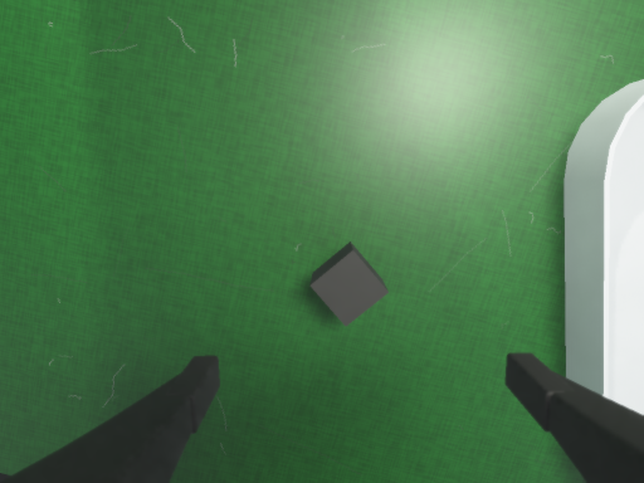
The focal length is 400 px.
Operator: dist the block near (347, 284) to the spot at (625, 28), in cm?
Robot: The 3D distance between the block near (347, 284) and the spot at (625, 28) comes to 20.8 centimeters.
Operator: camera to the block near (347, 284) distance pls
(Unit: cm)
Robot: The block near (347, 284) lies at roughly 21.2 centimeters from the camera.
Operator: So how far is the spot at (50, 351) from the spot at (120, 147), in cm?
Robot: The spot at (50, 351) and the spot at (120, 147) sit about 14.0 centimeters from each other.
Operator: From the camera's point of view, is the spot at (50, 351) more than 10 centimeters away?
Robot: Yes
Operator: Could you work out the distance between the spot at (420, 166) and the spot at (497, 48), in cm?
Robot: The vector from the spot at (420, 166) to the spot at (497, 48) has a length of 7.6 centimeters.
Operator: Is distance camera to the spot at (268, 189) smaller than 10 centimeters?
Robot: No
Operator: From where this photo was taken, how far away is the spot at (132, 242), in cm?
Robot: The spot at (132, 242) lies at roughly 24.3 centimeters from the camera.
